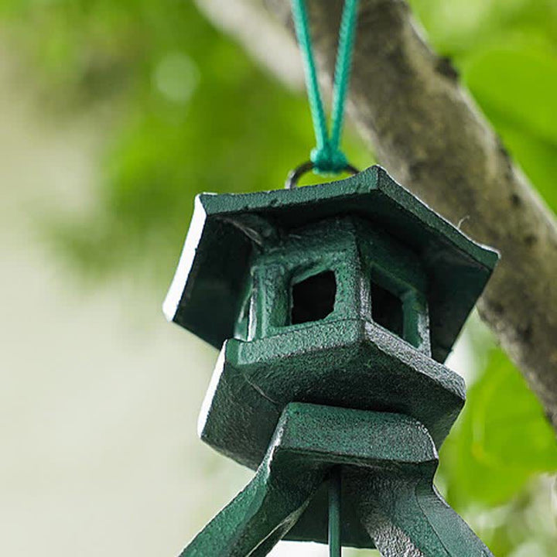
how far away is the knot in cord located at (328,160) from the lantern base located at (367,491)
Round it.
Answer:
3 inches
From where this photo was taken, how far away is the lantern base?
(A) 12 inches (B) 8 inches
Answer:
(A)
Which is further off, point (376,32) or the pagoda-style roof?
(A) point (376,32) (B) the pagoda-style roof
Answer:
(A)
Distance, the metal rod located at (334,513) to the pagoda-style roof located at (303,206)?
(A) 2 inches (B) 1 inch
Answer:
(A)
How far from the camera would you say the knot in cord located at (328,160) is?
(A) 26 inches (B) 8 inches (C) 5 inches (D) 14 inches
Answer:
(D)
Say the depth of the metal hanging ring.
(A) 9 inches (B) 14 inches (C) 4 inches (D) 6 inches
Answer:
(B)
